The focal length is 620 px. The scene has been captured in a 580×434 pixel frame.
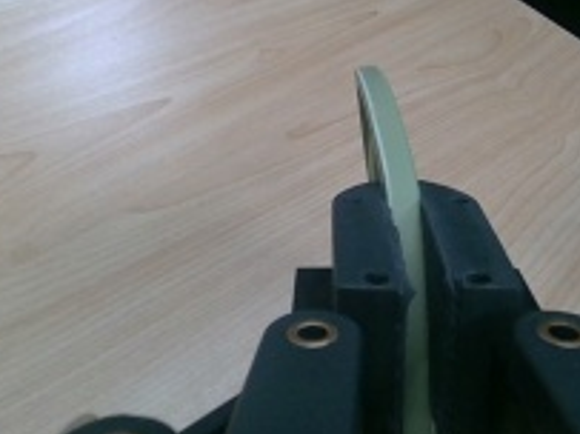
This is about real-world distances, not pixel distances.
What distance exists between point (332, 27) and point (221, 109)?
0.12 m

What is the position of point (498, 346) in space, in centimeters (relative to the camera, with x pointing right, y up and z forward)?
(2.6, -1.6, 7.6)

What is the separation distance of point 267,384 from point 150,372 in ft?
0.56

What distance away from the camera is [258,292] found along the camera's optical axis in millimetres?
254

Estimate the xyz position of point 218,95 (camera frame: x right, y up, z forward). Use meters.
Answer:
(-0.037, 0.064, 0.327)

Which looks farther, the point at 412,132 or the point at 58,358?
the point at 412,132

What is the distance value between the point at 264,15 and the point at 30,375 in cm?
25.6

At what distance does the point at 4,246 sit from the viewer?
9.65 inches

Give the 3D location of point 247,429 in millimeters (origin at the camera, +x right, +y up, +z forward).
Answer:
(-4, -20, 58)

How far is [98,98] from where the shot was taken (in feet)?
1.01

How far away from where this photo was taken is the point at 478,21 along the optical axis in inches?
17.28

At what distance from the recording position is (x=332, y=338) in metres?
0.07

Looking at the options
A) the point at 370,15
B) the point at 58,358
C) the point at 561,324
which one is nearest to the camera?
the point at 561,324

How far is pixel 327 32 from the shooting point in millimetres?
387

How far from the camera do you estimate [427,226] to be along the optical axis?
93 mm

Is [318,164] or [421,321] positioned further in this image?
[318,164]

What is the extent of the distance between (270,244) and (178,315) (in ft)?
0.17

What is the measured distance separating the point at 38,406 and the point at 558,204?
265 millimetres

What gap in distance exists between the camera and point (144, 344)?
0.757 feet

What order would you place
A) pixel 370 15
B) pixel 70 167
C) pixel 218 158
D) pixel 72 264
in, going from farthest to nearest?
pixel 370 15 → pixel 218 158 → pixel 70 167 → pixel 72 264

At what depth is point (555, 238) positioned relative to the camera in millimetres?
310

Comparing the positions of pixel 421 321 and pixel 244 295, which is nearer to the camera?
pixel 421 321

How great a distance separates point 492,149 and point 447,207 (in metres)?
0.27
